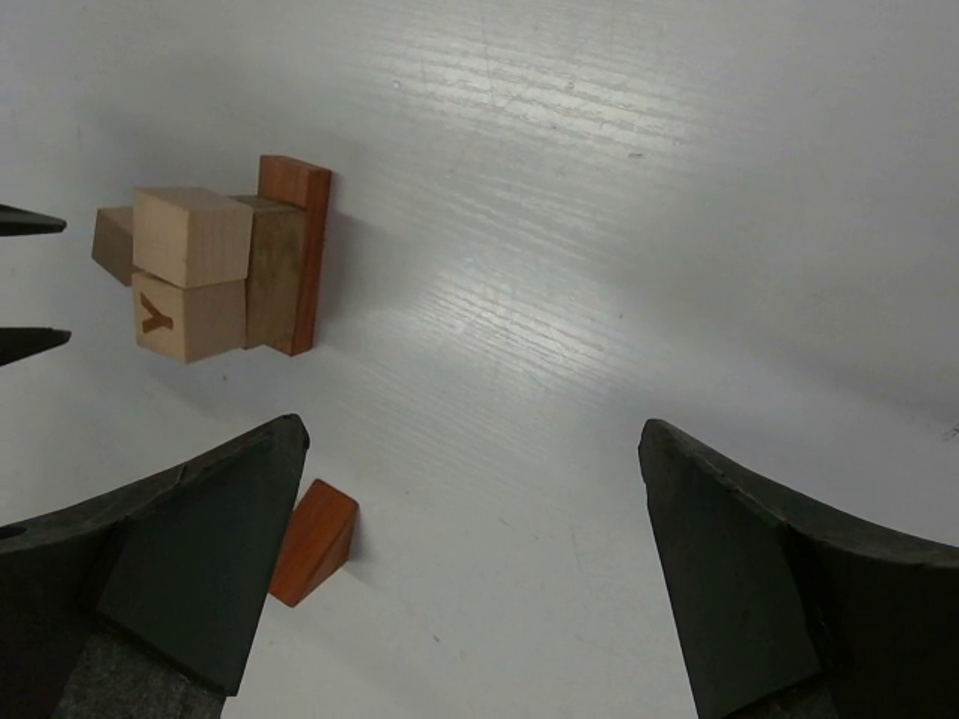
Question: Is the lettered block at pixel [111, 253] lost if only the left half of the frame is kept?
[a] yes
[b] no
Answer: b

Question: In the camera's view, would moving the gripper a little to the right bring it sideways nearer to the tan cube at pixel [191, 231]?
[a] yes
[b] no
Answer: b

